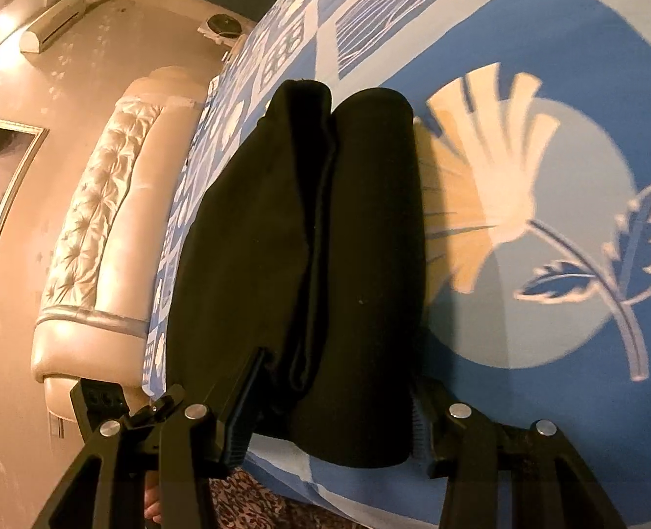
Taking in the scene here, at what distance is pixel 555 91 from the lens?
0.267 ft

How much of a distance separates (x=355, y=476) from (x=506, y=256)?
0.123 meters

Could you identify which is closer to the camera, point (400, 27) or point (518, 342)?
point (518, 342)

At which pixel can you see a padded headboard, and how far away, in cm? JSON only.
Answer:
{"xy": [98, 215], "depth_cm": 111.3}

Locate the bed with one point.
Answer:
(590, 418)

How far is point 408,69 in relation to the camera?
161mm

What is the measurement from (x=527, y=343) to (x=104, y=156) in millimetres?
1794

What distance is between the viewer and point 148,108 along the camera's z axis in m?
1.368

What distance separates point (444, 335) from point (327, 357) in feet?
0.154

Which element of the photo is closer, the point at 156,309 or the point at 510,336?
the point at 510,336

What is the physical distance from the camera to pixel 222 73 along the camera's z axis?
1535mm

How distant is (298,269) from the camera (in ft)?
0.390

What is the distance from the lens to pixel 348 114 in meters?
0.132

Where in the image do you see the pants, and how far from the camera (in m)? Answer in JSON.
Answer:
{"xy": [304, 205], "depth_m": 0.125}

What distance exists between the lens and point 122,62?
5.171ft

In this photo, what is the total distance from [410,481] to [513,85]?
7.07 inches

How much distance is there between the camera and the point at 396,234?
4.25 inches

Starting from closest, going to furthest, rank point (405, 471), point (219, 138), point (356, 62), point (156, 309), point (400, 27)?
point (405, 471), point (400, 27), point (356, 62), point (219, 138), point (156, 309)

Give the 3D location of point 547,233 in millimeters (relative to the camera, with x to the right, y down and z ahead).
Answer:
(76, -11, 83)

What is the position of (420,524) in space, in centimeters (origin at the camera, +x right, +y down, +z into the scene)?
(4.0, 10.8, 8.6)
